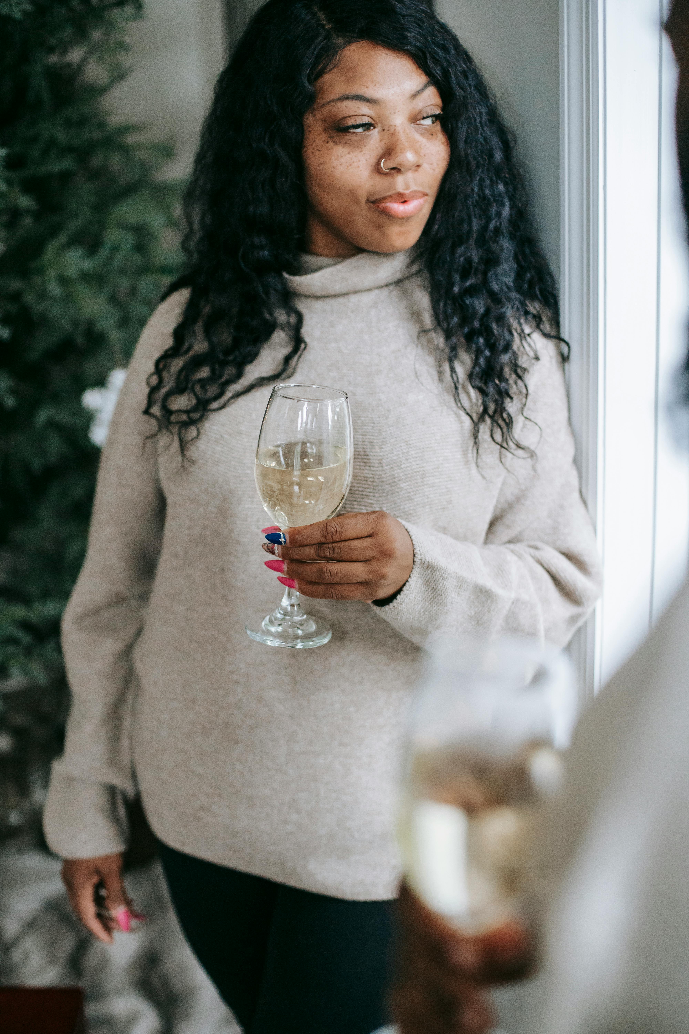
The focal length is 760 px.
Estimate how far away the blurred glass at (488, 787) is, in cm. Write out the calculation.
Edges: (519, 637), (460, 935)
Actual size: about 13.4 cm
Apparent size = sqrt((519 - 460)^2 + (935 - 637)^2) = 304 px
Depth = focal length * actual size / apparent size = 760 * 13.4 / 304 = 33.5 cm
